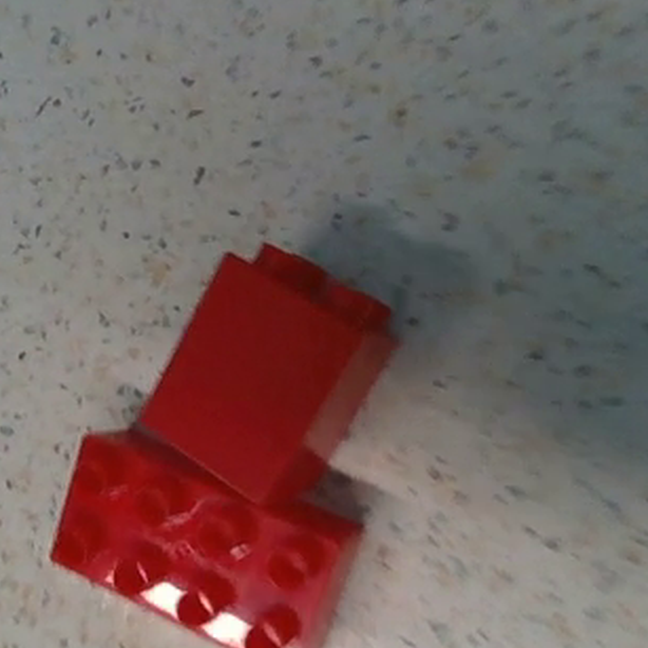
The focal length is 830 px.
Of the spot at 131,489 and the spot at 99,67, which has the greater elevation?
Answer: The spot at 131,489 is higher.
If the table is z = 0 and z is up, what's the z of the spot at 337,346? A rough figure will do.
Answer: It's 0.03m up.
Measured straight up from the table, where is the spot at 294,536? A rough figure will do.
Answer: Its height is 0.02m.
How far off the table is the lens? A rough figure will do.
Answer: It's 0.18m up.
